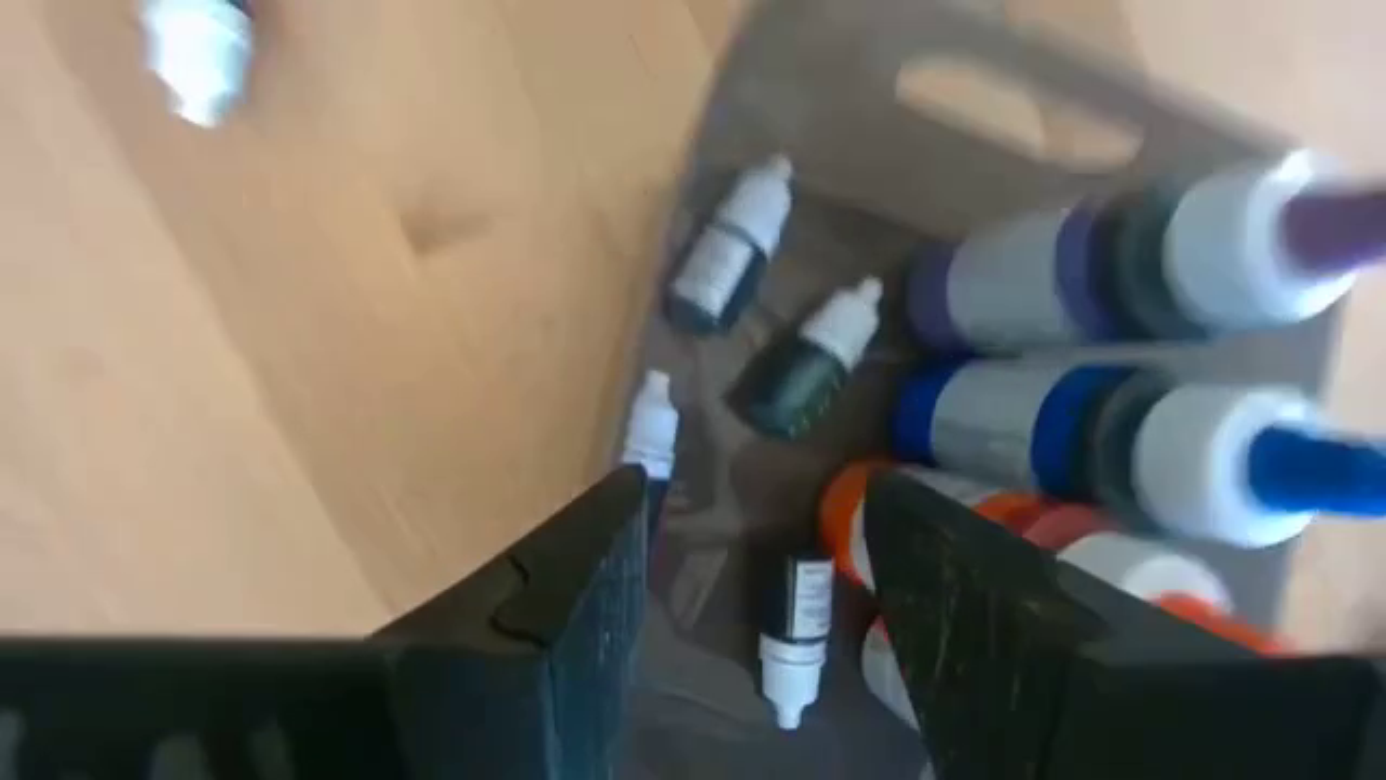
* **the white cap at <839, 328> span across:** 1.5 centimetres
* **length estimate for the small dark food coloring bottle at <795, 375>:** 5.1 centimetres
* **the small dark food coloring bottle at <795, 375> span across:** 1.8 centimetres
